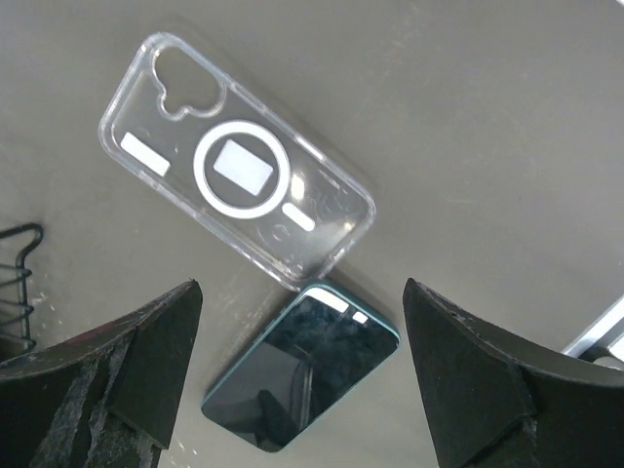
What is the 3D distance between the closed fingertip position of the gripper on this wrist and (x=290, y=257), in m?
0.09

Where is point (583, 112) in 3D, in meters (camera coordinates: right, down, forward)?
(0.140, -0.064, 0.194)

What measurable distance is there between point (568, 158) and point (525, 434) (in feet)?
0.60

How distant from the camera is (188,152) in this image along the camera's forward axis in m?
0.22

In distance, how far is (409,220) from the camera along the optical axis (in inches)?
8.70

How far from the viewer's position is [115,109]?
0.703 ft

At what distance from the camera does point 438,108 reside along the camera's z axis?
19.9cm

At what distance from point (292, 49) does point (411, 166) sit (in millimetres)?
88

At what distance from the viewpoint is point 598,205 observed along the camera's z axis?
8.22 inches

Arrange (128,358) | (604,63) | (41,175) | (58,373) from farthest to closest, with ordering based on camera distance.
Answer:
(41,175)
(604,63)
(128,358)
(58,373)

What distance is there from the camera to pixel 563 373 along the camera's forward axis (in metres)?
0.07

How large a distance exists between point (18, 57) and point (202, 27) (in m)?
0.11

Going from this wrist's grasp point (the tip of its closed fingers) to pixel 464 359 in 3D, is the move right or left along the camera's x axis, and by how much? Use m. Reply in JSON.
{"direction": "right", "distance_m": 0.041}

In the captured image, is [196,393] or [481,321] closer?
[481,321]

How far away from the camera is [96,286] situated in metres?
0.26

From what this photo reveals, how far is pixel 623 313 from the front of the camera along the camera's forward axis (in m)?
0.23

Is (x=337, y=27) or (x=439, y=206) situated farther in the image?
(x=439, y=206)

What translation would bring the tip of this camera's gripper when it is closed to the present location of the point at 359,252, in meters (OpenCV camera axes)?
(0.032, -0.011, 0.082)

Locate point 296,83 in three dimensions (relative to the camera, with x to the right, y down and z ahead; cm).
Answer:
(-0.8, -8.1, 20.1)

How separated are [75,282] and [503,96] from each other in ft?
0.94

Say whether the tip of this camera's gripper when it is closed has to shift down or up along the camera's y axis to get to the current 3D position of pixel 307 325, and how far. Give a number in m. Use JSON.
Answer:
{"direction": "down", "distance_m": 0.035}

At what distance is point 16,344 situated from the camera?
0.27 metres

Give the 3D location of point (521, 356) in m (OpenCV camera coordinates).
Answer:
(0.044, 0.025, 0.079)

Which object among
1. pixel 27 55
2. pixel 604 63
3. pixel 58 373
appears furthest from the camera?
pixel 27 55

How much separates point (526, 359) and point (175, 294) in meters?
0.10

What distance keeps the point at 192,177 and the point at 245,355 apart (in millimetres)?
122
